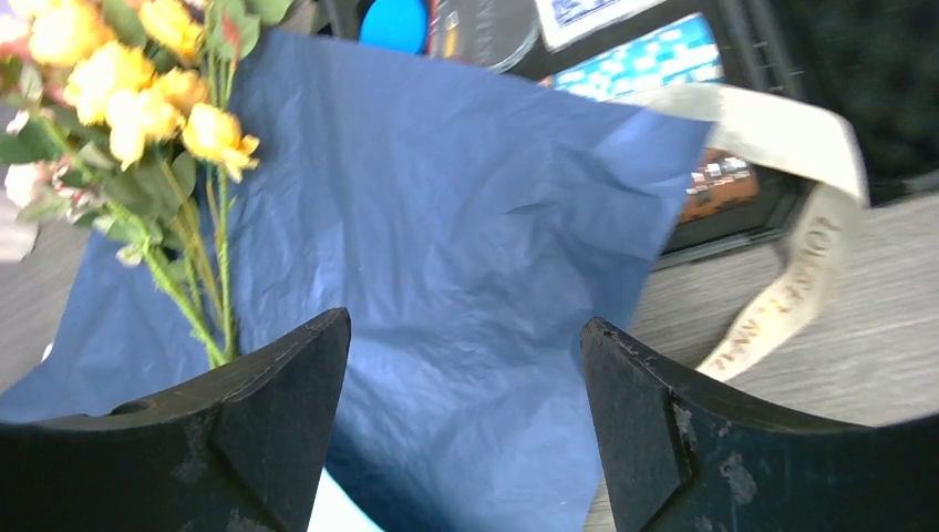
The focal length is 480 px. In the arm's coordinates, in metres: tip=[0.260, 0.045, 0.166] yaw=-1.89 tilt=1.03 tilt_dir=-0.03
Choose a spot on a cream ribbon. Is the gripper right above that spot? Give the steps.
Cream ribbon: pixel (777, 132)
Where the gripper would land: (544, 316)
Error right in the image ≈ 0.096 m
Error up in the image ≈ 0.071 m
Image right, in the arm's axes = (cos(yaw), sin(yaw)) = (cos(-1.89), sin(-1.89)) = (-0.314, -0.949)
Image up, in the arm's axes = (-sin(yaw), cos(yaw)) = (0.949, -0.314)
Move = error right * image right + error up * image up = 0.096 * (-0.314, -0.949) + 0.071 * (0.949, -0.314) = (0.037, -0.113) m
Goal = tip + move = (0.260, 0.045) + (0.037, -0.113) = (0.297, -0.068) m
Distance to move = sqrt(0.037^2 + (-0.113)^2) = 0.119 m
Lined up (within 0.02 m)? 0.119 >= 0.02, so no
